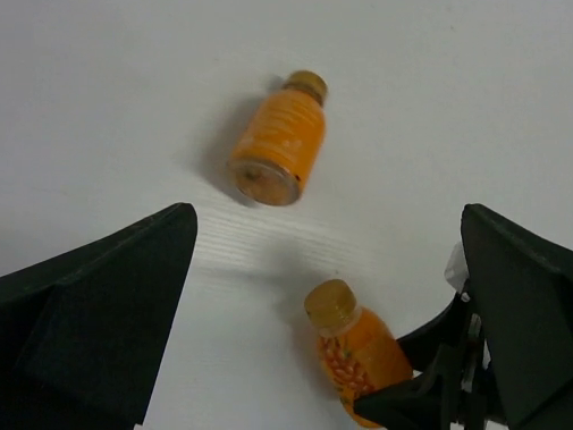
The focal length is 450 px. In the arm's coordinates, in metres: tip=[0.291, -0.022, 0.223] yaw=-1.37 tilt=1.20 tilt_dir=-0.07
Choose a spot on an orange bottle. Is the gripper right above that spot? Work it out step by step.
Orange bottle: pixel (362, 359)
Spot straight below the gripper: (167, 243)
Gap right in the image ≈ 0.127 m
Gap up in the image ≈ -0.084 m
Image right, in the arm's axes = (cos(yaw), sin(yaw)) = (cos(-1.37), sin(-1.37)) = (0.199, -0.980)
Image up, in the arm's axes = (-sin(yaw), cos(yaw)) = (0.980, 0.199)
Move = gap right · image right + gap up · image up = 0.127 · (0.199, -0.980) + (-0.084) · (0.980, 0.199) = (-0.057, -0.141) m
Target = tip + move = (0.291, -0.022) + (-0.057, -0.141) = (0.234, -0.163) m
Distance to move = √((-0.057)² + (-0.141)²) = 0.152 m
Lined up (within 0.02 m)? 0.152 ≥ 0.02, so no
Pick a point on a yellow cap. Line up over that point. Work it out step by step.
Yellow cap: pixel (330, 304)
Spot straight below the gripper: (167, 243)
Gap right in the image ≈ 0.113 m
Gap up in the image ≈ -0.046 m
Image right, in the arm's axes = (cos(yaw), sin(yaw)) = (cos(-1.37), sin(-1.37)) = (0.199, -0.980)
Image up, in the arm's axes = (-sin(yaw), cos(yaw)) = (0.980, 0.199)
Move = gap right · image right + gap up · image up = 0.113 · (0.199, -0.980) + (-0.046) · (0.980, 0.199) = (-0.023, -0.120) m
Target = tip + move = (0.291, -0.022) + (-0.023, -0.120) = (0.268, -0.142) m
Distance to move = √((-0.023)² + (-0.120)²) = 0.122 m
Lined up before the move (within 0.02 m)? 0.122 ≥ 0.02, so no
